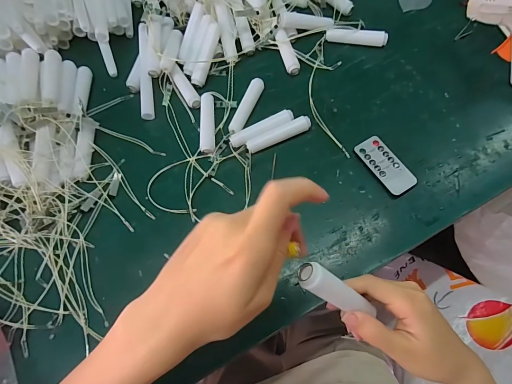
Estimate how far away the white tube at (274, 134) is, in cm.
41.6
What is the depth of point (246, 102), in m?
0.424
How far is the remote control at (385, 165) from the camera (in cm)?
40.0
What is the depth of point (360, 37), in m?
0.468
